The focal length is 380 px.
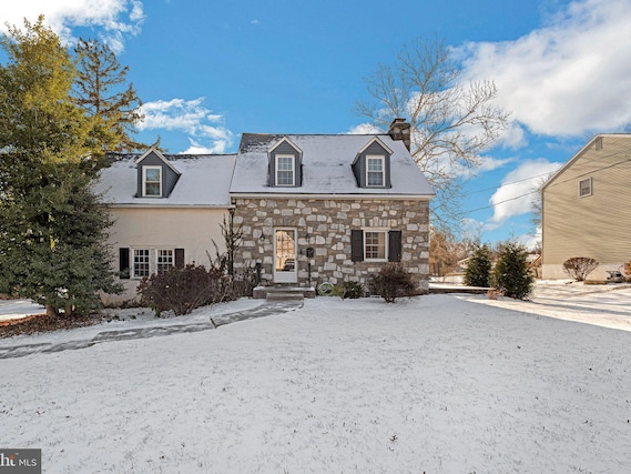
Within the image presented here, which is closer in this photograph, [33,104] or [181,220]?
[33,104]

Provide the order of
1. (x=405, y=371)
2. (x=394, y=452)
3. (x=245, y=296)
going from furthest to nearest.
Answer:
(x=245, y=296) → (x=405, y=371) → (x=394, y=452)

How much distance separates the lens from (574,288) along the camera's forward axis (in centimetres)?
1696

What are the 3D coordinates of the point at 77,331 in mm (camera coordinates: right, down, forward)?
(-5824, 2302, 9241)

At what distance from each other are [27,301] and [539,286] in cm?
2330

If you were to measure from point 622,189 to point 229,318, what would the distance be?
19.9 metres

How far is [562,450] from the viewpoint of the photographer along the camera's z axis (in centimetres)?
396

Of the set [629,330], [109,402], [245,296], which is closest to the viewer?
[109,402]

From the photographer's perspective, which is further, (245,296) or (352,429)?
(245,296)

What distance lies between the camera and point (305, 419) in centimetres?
440

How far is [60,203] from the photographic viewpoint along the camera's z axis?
10118 millimetres

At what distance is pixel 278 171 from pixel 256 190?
3.87 ft

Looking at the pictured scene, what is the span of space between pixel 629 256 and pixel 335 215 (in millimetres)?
15038

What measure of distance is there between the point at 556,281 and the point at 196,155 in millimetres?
19701

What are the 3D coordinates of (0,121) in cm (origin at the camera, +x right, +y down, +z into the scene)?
(-848, -311, 1020)

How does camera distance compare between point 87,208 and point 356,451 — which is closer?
point 356,451

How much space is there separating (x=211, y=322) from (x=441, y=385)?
578cm

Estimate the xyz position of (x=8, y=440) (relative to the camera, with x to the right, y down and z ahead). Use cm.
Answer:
(-338, 223, 417)

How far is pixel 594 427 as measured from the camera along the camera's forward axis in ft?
14.1

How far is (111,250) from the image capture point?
43.6 ft

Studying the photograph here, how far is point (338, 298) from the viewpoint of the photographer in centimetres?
1268

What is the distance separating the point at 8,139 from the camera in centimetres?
1019

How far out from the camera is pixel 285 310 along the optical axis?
10.2m
